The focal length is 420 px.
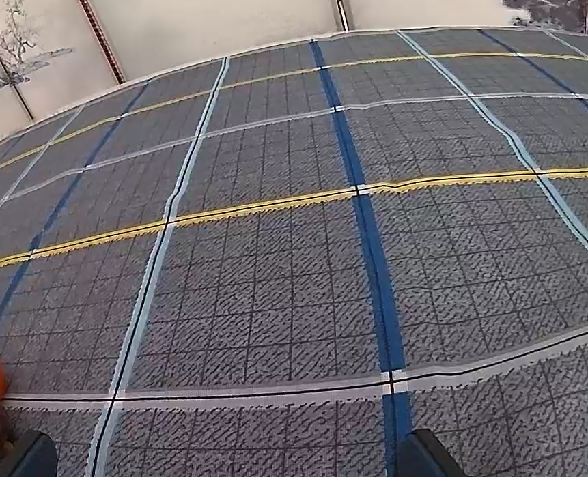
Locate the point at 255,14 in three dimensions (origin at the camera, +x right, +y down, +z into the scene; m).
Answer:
(-0.058, -0.455, 0.761)

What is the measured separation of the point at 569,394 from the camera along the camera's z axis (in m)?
0.11

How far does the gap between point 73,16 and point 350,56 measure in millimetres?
731

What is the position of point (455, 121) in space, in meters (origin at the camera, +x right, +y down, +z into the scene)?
(0.107, -0.079, 0.256)

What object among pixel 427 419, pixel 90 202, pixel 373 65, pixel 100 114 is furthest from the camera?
pixel 100 114

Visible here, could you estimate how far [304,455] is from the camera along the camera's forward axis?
116 millimetres

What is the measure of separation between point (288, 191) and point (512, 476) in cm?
17.2

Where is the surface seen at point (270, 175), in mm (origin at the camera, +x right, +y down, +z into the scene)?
(-13, -37, 242)

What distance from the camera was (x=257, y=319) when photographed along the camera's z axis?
16.2cm

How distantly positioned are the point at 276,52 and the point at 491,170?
32.7 cm

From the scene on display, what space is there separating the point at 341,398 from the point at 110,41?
0.91 m

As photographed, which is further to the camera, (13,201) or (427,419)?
(13,201)

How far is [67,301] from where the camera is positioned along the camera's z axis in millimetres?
194

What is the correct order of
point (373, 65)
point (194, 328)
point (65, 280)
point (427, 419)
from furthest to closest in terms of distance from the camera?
point (373, 65) → point (65, 280) → point (194, 328) → point (427, 419)

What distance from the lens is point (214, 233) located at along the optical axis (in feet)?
0.69

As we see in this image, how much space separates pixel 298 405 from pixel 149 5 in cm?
86.6

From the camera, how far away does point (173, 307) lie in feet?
0.57

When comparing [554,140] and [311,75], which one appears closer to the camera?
[554,140]

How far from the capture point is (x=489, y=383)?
12.1 centimetres

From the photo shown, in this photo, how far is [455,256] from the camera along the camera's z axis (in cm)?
16.9

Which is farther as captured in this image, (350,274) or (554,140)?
(554,140)

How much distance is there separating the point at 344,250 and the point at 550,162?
0.14 meters

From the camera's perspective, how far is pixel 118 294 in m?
0.19
